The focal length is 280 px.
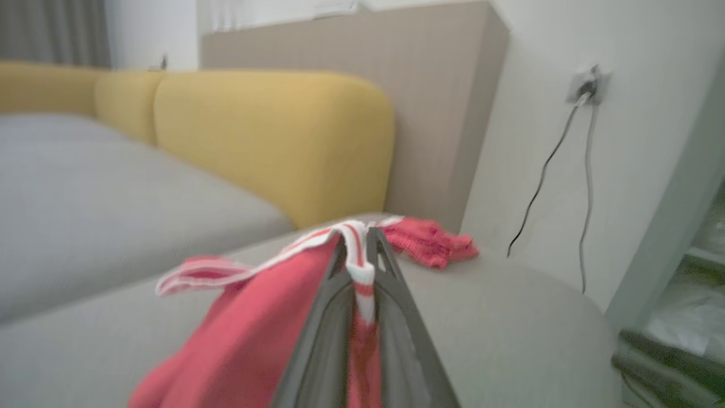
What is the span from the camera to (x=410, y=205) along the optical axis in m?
0.86

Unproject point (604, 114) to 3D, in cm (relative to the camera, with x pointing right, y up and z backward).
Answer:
(62.7, 26.2, -68.9)

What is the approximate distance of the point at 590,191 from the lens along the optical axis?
747 mm

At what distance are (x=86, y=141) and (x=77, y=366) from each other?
0.97m

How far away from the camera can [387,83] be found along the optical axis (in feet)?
2.70

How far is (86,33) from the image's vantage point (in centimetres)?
232.7

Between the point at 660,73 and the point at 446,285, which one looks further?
the point at 660,73

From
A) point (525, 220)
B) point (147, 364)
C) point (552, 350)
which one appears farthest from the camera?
point (525, 220)

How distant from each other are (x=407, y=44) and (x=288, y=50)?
51.0 cm

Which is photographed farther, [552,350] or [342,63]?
[342,63]

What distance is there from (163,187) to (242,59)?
2.984 feet

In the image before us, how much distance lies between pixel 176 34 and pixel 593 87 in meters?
1.99

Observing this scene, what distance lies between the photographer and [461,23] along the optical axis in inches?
26.00

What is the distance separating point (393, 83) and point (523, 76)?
37.4cm

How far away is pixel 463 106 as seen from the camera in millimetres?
719

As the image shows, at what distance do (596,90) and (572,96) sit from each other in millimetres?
52

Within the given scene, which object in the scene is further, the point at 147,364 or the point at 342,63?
the point at 342,63

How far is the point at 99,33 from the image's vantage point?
7.861 feet

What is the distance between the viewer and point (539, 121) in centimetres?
78.6

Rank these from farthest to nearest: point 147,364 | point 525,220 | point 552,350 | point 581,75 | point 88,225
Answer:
1. point 525,220
2. point 581,75
3. point 88,225
4. point 552,350
5. point 147,364

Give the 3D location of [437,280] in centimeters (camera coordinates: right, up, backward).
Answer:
(10.3, -8.8, -37.8)

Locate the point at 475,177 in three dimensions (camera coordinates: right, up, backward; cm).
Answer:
(39.1, 13.3, -95.3)

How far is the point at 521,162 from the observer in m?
0.85
